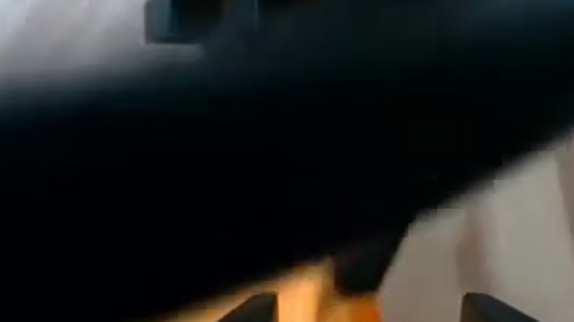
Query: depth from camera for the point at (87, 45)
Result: 45.5 centimeters
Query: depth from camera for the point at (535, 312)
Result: 25.4 centimeters
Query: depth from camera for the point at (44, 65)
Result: 44.3 centimeters
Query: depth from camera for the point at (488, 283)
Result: 26.8 centimeters
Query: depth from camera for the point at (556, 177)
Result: 30.8 centimeters
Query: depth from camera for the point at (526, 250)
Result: 27.7 centimeters
